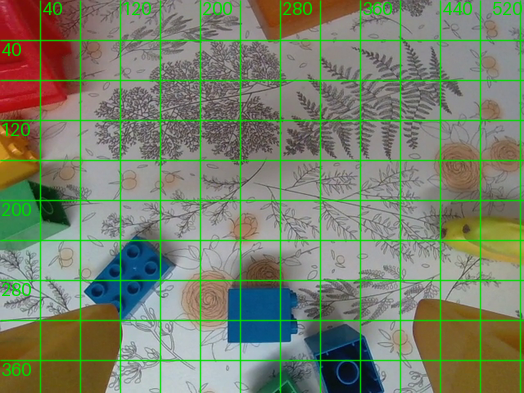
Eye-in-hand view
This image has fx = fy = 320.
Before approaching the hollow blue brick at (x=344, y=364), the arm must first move 47 mm to the right and 100 mm down.
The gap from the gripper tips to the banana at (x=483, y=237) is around 166 mm.
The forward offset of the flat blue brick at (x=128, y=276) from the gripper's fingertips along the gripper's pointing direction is 97 mm.
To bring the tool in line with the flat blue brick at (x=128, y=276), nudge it left.
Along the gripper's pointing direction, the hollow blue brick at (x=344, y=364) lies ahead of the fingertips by 59 mm.
